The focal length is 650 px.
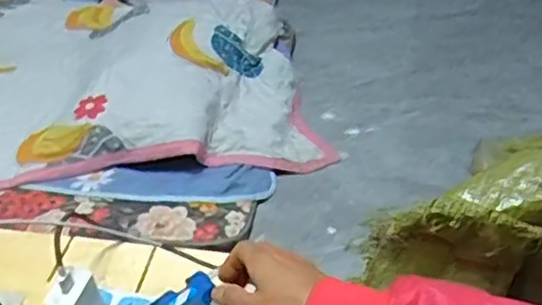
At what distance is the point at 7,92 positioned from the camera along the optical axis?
142.3 cm

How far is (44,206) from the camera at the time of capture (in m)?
1.234

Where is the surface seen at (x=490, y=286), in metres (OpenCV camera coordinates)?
(0.235, 0.143, 0.675)

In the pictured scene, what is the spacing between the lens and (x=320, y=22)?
1906 millimetres

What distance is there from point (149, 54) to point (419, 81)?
642 millimetres

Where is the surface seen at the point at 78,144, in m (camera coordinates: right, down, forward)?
(-0.371, -0.014, 1.289)

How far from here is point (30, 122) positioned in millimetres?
1341

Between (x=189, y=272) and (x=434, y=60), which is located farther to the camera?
(x=434, y=60)

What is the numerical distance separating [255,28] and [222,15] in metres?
0.077

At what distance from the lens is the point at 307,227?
122.8cm

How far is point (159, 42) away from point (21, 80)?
0.324 metres

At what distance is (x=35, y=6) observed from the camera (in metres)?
1.770

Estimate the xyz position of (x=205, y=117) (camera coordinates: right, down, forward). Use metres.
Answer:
(-0.128, -0.068, 1.295)

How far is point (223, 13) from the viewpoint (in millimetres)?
1488

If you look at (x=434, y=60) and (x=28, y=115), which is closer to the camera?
(x=28, y=115)

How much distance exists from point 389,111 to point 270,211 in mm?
404

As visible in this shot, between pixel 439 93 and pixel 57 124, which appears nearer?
pixel 57 124

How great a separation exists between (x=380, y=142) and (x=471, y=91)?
355 millimetres

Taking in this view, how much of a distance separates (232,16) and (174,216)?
52.9 cm

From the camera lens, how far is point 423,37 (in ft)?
5.724

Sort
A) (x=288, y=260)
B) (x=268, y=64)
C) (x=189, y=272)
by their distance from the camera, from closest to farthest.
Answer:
(x=288, y=260) < (x=189, y=272) < (x=268, y=64)

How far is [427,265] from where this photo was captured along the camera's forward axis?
2.349ft

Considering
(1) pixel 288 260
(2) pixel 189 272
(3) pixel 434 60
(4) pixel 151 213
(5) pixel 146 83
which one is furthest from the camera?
(3) pixel 434 60
